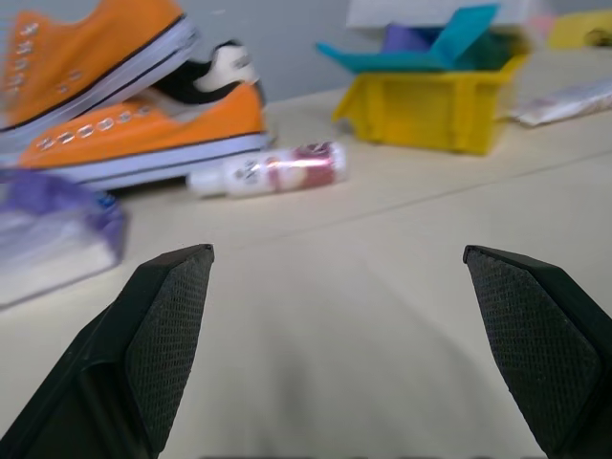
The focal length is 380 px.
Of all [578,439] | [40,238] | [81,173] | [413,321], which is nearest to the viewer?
[578,439]

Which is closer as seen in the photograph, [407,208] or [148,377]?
[148,377]

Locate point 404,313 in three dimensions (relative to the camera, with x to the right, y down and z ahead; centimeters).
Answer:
(5.2, 4.4, 20.2)

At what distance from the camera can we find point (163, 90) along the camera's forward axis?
37.8 centimetres

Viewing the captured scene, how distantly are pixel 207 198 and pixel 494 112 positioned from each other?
0.268 m

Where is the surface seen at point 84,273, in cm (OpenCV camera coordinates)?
(-16.3, 3.0, 27.5)

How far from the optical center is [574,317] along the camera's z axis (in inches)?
2.46

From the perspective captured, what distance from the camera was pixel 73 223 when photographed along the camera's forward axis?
268 mm

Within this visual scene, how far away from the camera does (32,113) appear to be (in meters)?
0.362

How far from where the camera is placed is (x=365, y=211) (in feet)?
0.985

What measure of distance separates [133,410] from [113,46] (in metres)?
0.354

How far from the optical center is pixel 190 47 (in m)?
0.348

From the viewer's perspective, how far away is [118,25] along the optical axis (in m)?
0.317

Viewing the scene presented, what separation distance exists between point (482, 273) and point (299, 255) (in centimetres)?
17.7

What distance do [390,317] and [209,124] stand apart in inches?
10.05

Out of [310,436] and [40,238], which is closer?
[310,436]

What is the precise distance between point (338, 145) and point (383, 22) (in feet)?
0.503

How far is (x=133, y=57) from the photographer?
0.327 m

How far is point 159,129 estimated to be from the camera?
35.3cm

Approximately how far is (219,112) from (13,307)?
0.231 metres

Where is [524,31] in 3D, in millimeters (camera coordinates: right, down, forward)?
(179, -166, 308)

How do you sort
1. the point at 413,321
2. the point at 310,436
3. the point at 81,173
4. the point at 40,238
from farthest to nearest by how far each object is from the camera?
the point at 81,173, the point at 40,238, the point at 413,321, the point at 310,436

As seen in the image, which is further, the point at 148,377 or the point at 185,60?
the point at 185,60
